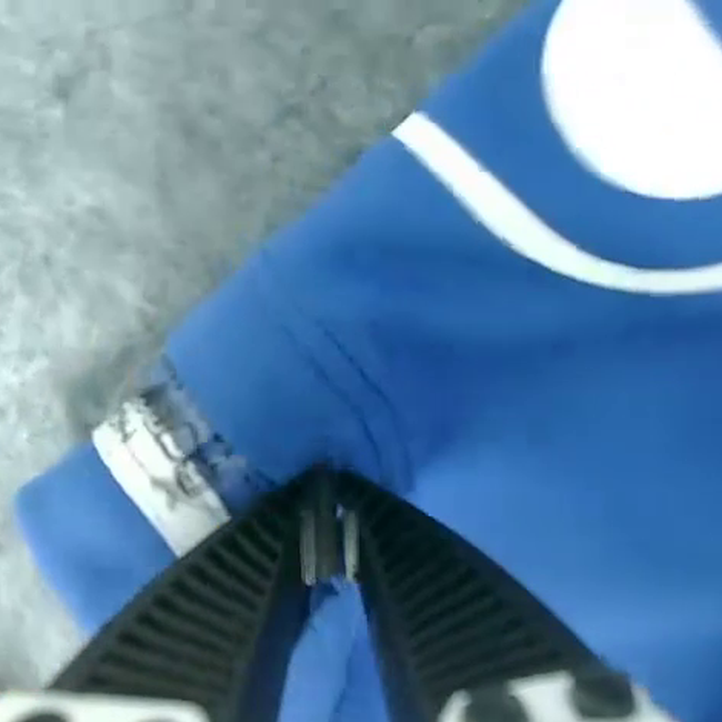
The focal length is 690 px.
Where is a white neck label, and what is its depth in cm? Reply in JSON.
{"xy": [157, 463], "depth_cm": 11.2}
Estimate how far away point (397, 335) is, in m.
0.115
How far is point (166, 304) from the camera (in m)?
0.126
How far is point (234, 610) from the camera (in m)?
0.093
